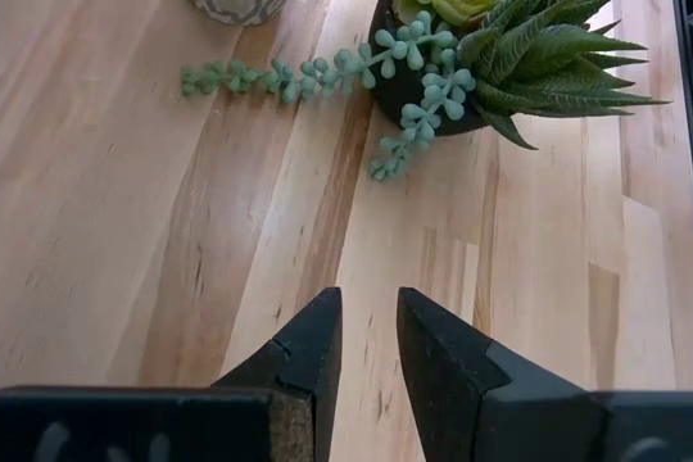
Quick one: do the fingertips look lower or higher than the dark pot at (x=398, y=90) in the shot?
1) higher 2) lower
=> 2) lower
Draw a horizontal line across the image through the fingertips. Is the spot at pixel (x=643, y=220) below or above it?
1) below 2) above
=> 2) above
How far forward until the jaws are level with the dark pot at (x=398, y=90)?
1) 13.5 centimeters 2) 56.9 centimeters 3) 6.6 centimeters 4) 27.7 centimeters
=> 1) 13.5 centimeters
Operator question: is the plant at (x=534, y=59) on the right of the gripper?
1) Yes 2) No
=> 1) Yes
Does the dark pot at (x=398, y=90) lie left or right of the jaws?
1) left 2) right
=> 2) right
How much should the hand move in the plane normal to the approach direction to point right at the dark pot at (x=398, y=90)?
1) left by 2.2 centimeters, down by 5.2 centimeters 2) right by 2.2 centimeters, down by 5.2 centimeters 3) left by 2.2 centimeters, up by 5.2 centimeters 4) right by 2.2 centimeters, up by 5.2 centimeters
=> 4) right by 2.2 centimeters, up by 5.2 centimeters
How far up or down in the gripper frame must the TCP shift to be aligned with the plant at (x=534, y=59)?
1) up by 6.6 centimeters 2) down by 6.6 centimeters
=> 1) up by 6.6 centimeters
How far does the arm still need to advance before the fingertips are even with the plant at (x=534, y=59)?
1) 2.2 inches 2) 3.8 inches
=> 2) 3.8 inches
